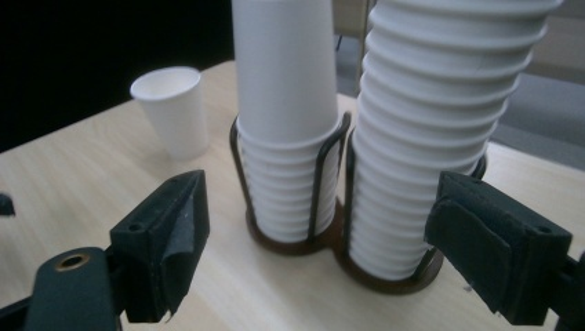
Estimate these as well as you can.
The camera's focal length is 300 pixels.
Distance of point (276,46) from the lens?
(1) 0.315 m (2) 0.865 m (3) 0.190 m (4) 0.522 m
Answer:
3
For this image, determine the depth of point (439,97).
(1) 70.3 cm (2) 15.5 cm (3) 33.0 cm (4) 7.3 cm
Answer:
2
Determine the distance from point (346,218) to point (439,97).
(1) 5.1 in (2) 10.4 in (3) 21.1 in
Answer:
1
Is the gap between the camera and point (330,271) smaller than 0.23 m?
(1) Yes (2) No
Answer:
2
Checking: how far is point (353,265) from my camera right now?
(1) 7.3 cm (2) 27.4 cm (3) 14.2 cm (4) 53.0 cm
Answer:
2
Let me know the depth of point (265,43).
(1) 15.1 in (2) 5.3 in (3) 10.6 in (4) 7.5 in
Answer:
4
